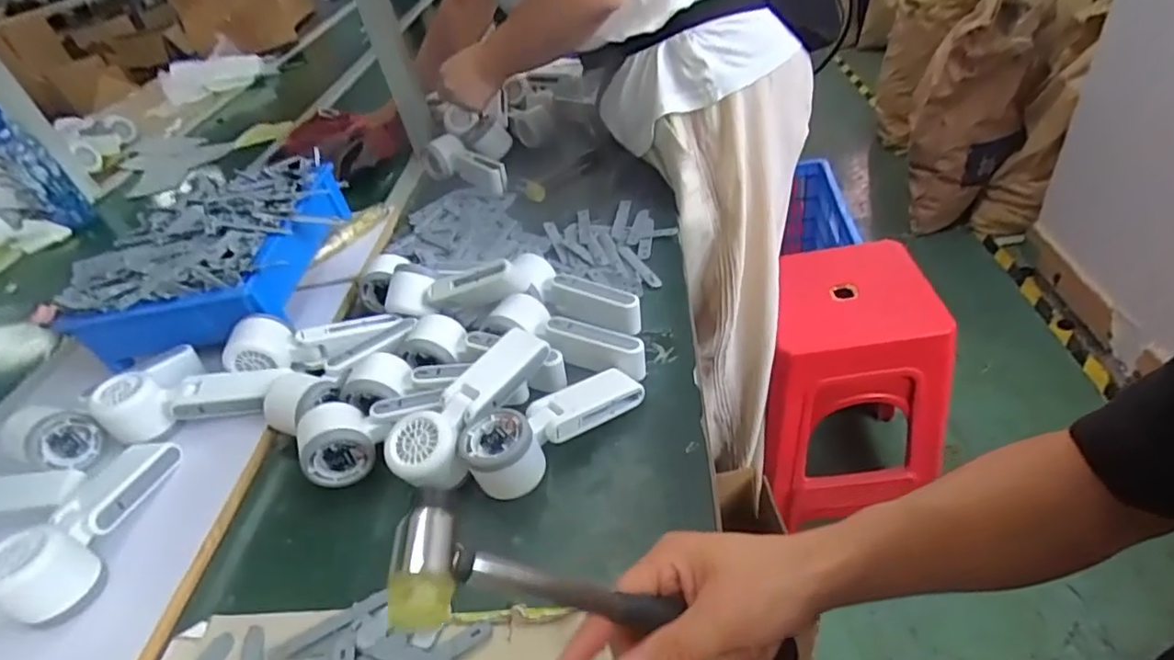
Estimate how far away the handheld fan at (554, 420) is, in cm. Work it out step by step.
Edges: (472, 478), (627, 375)
True size ≈ 16.2 cm
Apparent size = √((627 − 472)² + (478 − 375)²) = 186 px
Focal length ≈ 610 px
Distance from the camera = focal length × true size ÷ apparent size = 610 × 16.2 ÷ 186 = 53.1 cm
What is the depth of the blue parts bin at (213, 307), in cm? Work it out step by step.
Edges: (96, 357), (350, 210)
True size ≈ 35.4 cm
Apparent size = √((350 − 96)² + (357 − 210)²) = 293 px
Distance from the camera = focal length × true size ÷ apparent size = 610 × 35.4 ÷ 293 = 73.7 cm
